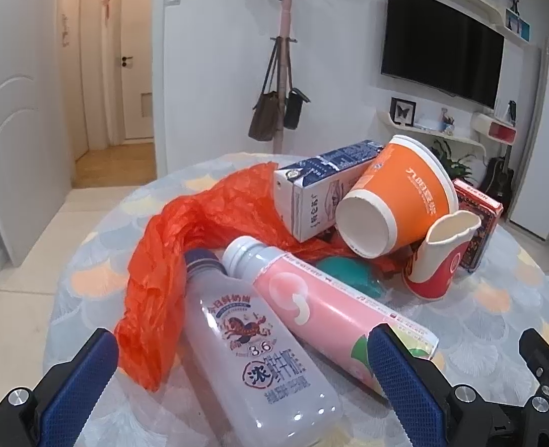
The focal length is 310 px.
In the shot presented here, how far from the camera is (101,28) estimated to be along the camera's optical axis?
7.337 ft

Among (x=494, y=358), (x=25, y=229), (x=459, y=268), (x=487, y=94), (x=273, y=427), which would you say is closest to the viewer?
(x=273, y=427)

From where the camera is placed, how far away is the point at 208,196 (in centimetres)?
30.0

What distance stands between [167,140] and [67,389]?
186.5 cm

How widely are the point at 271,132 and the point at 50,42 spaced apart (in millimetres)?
1643

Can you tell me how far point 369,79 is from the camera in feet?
5.623

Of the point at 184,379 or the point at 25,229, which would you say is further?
the point at 25,229

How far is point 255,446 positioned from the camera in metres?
0.122

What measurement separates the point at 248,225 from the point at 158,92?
165.6 centimetres

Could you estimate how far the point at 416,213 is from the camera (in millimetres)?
219

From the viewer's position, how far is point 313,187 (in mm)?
239

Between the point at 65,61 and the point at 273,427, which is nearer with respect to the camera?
the point at 273,427

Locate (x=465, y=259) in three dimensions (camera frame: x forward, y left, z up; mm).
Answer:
(275, -198, -33)

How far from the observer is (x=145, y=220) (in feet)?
1.137

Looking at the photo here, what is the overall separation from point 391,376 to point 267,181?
22.0cm

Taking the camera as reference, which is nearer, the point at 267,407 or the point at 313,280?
the point at 267,407

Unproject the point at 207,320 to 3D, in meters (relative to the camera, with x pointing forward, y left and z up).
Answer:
(0.178, 0.040, -0.058)

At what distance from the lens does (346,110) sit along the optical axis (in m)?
1.800

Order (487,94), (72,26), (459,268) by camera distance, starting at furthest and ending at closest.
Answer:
(72,26) → (487,94) → (459,268)

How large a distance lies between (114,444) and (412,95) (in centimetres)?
218.3

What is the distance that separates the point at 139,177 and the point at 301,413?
243.2 cm

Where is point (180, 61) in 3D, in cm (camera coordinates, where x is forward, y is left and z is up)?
(152.8, 50.4, 92.0)

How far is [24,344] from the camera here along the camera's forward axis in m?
0.909
